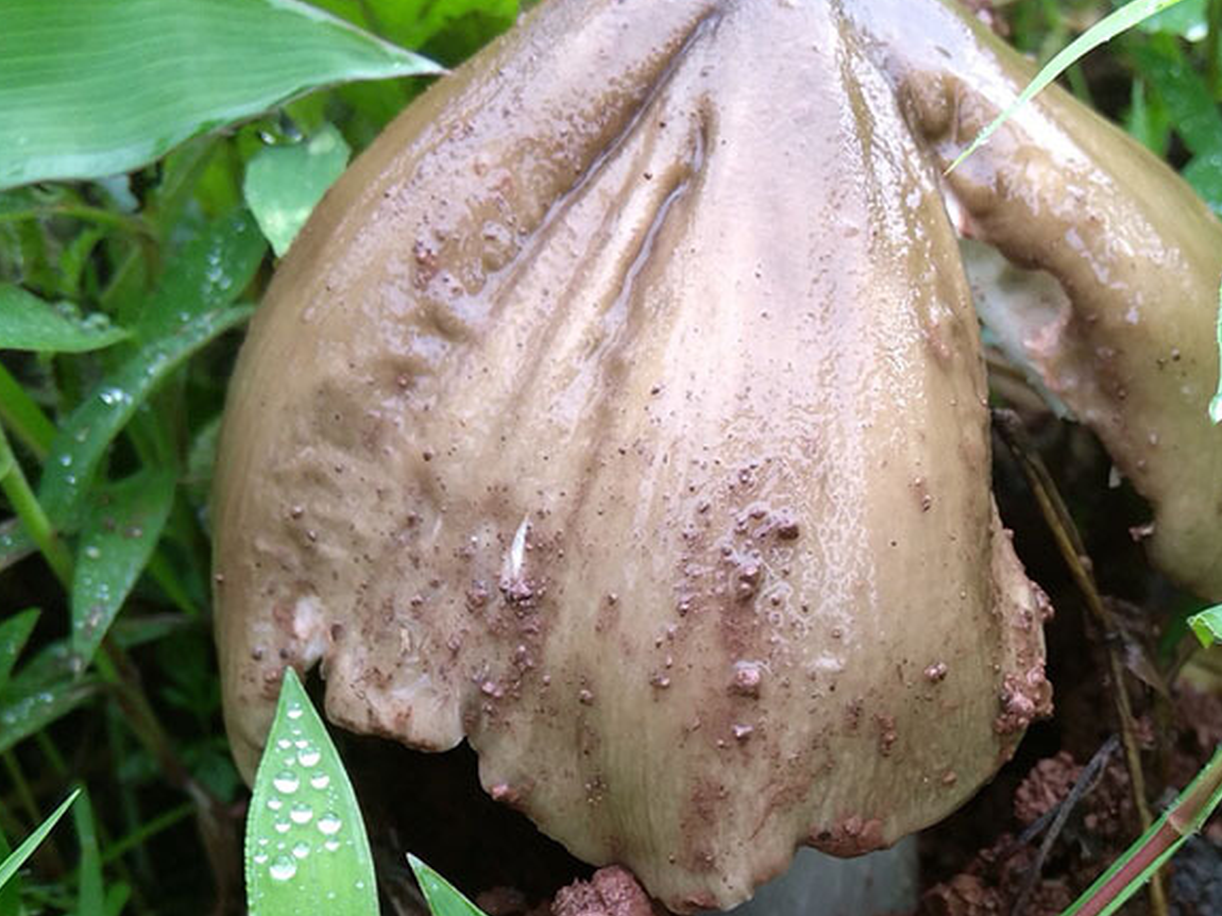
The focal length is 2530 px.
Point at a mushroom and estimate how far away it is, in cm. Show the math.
Position in the image: (717, 381)
Edge pixels: (479, 764), (963, 15)
Size in the image = √((963 - 479)² + (764 - 15)²) = 892 px
True size ≈ 8.8 cm
Depth = focal length × true size / size in the image = 2530 × 8.8 / 892 = 25.0 cm
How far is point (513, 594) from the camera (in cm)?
23.9
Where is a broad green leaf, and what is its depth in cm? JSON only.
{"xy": [313, 889], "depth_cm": 23.2}
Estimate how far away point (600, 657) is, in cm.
23.5
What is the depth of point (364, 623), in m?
0.249
